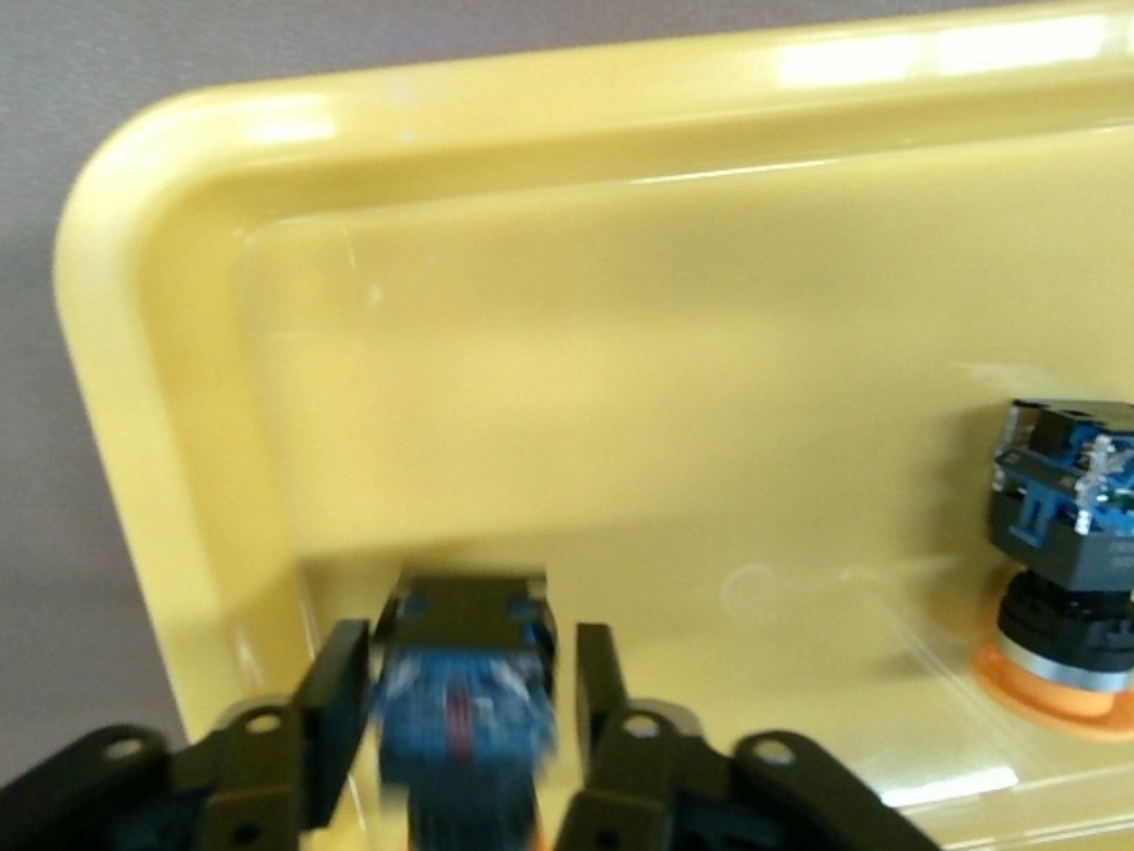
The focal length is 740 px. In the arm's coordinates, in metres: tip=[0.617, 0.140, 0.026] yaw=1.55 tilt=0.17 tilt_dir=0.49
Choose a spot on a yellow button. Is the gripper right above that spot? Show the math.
Yellow button: at (464, 698)
Going straight down, the gripper lands at: (477, 663)
Error right in the image ≈ -0.003 m
Error up in the image ≈ 0.008 m (as if seen from straight overhead; perspective puts the point's pixel below the landing spot)
Image right, in the arm's axes = (cos(yaw), sin(yaw)) = (cos(1.55), sin(1.55)) = (0.021, 1.000)
Image up, in the arm's axes = (-sin(yaw), cos(yaw)) = (-1.000, 0.021)
Move = error right · image right + error up · image up = -0.003 · (0.021, 1.000) + 0.008 · (-1.000, 0.021) = (-0.008, -0.003) m
New position = tip + move = (0.617, 0.140) + (-0.008, -0.003) = (0.609, 0.137) m
Length of the move = √((-0.008)² + (-0.003)²) = 0.009 m
Lined up (within 0.02 m)? 0.009 < 0.02, so yes
